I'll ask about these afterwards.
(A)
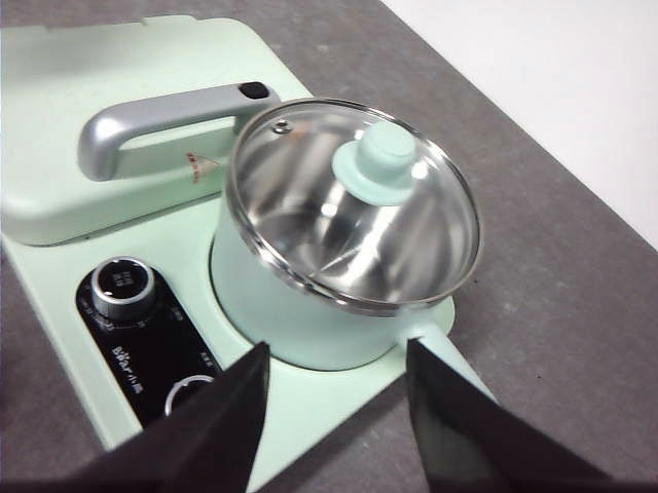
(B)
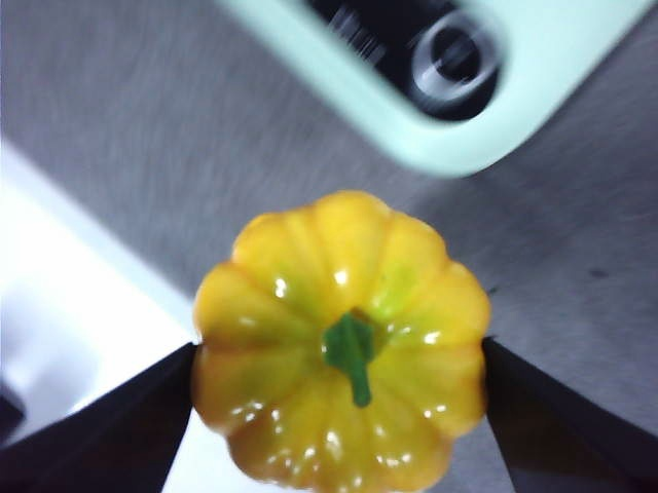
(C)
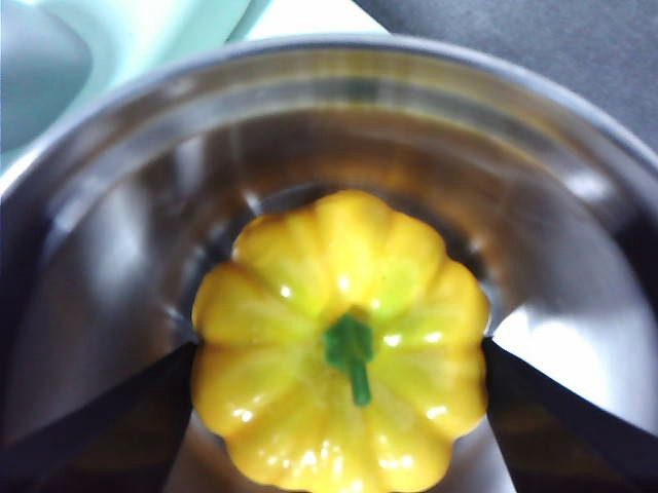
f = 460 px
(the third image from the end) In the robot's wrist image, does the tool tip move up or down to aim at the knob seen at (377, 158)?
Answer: Up
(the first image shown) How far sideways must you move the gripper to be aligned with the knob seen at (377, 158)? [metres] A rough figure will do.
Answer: 0.02 meters right
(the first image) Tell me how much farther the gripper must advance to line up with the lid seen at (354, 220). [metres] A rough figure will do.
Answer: 0.16 meters
